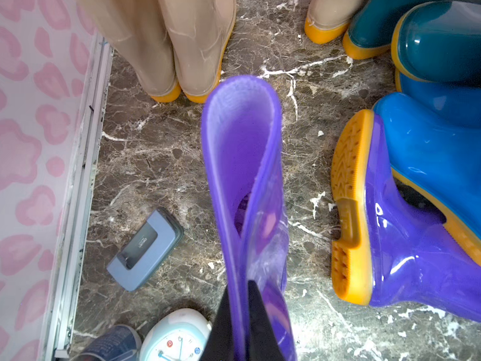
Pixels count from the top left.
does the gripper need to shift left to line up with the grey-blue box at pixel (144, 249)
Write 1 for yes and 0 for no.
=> 1
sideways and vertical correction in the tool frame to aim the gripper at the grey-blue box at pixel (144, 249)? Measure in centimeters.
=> 13.8 cm to the left / 14.4 cm down
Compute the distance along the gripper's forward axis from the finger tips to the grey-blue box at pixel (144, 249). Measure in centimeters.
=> 16.2 cm
